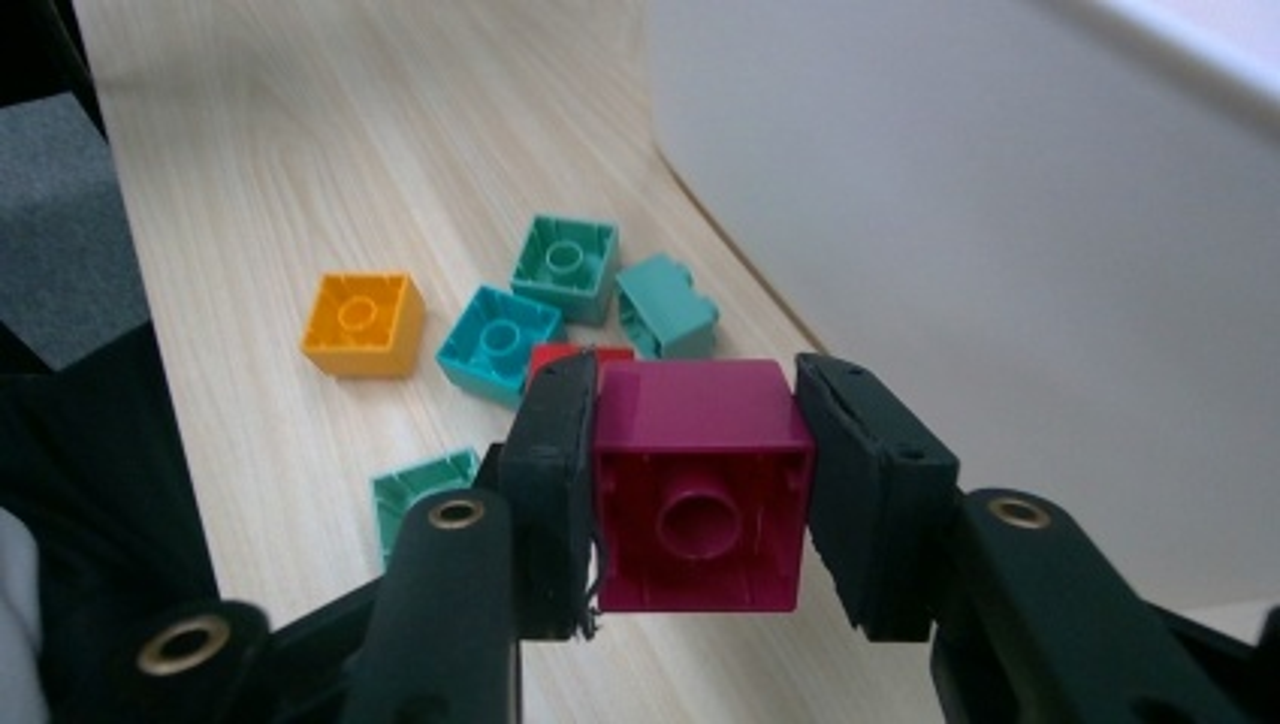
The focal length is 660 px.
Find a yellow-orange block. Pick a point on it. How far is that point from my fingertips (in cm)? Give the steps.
Where the fingertips would meet: at (690, 411), depth ≈ 11.2 cm
Yellow-orange block: at (360, 339), depth ≈ 22.5 cm
Forward = object depth - fingertip depth = 22.5 - 11.2 = 11.3 cm
Right of the fingertips ≈ -10.4 cm
Down from the fingertips ≈ -1.7 cm
Distance = √(forward² + right² + down²) = √(11.3² + (-10.4)² + (-1.7)²) = 15.5 cm
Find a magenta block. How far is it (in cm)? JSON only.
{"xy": [704, 444], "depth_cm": 8.7}
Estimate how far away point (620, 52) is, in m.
0.316
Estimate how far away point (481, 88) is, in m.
0.308
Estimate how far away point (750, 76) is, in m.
0.175
